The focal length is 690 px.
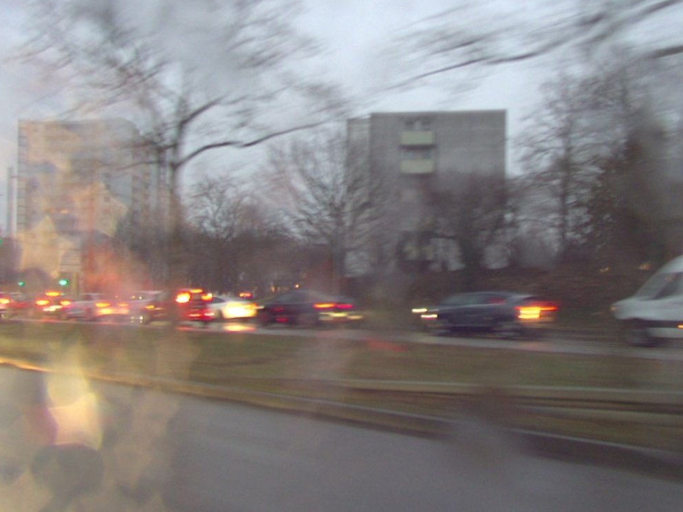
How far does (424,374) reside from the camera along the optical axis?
1204 cm

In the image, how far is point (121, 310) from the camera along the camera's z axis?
3452cm

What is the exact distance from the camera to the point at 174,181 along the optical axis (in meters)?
18.8

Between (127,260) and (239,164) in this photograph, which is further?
(127,260)

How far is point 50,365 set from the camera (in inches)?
482

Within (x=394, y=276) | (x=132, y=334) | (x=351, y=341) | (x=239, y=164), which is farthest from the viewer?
(x=394, y=276)

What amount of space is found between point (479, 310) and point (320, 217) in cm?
2343

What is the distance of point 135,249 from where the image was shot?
6324 centimetres

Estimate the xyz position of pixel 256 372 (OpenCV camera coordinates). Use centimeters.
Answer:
(-149, 199, 1213)

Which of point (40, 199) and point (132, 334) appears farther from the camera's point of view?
point (40, 199)

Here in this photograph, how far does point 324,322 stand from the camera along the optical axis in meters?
28.4

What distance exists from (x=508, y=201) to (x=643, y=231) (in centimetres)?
752

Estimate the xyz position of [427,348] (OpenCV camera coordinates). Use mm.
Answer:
(1837, 1914, 14618)

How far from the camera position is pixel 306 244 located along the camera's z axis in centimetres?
4919

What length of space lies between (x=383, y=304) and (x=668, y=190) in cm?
1996

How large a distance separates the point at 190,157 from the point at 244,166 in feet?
4.79

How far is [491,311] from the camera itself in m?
22.7

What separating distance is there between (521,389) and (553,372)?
143 cm

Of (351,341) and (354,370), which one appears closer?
(354,370)

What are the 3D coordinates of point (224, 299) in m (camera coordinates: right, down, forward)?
(-6.51, 2.39, 38.94)

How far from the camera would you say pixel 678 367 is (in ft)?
36.2

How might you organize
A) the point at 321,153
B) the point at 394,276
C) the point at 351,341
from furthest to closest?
1. the point at 394,276
2. the point at 321,153
3. the point at 351,341

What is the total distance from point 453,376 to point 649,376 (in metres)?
3.05
